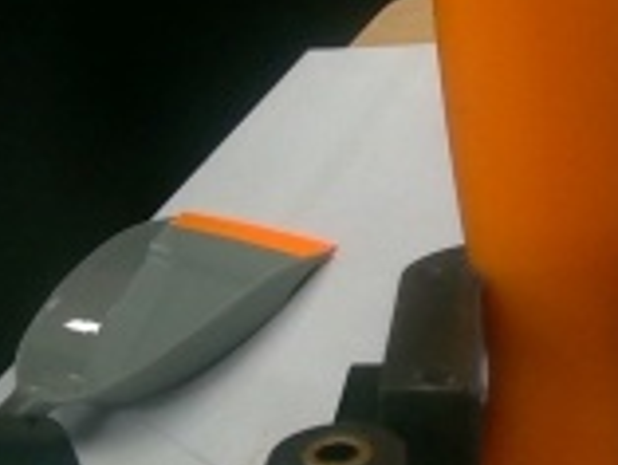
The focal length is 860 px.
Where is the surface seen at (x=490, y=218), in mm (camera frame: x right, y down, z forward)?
(19, -2, 90)

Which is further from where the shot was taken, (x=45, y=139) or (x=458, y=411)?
(x=45, y=139)

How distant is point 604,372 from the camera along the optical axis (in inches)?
3.58

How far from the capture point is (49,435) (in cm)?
25.3

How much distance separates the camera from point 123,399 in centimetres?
45.5

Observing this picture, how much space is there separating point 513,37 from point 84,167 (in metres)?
0.967

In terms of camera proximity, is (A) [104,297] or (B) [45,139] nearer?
(A) [104,297]

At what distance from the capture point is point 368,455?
70mm

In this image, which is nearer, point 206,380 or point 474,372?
point 474,372

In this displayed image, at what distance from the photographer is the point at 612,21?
8.0 cm

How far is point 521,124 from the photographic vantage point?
0.278 ft

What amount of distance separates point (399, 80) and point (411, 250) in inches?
6.95

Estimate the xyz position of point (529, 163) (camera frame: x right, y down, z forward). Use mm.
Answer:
(23, -7, 85)

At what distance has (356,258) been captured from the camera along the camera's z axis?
17.62 inches

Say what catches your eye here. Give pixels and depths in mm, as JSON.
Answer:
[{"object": "orange lip", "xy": [253, 234], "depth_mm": 526}, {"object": "brush", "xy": [553, 112], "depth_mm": 83}]

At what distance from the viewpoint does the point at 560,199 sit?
86 millimetres

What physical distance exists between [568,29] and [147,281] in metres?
0.504

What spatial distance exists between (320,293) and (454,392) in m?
0.372
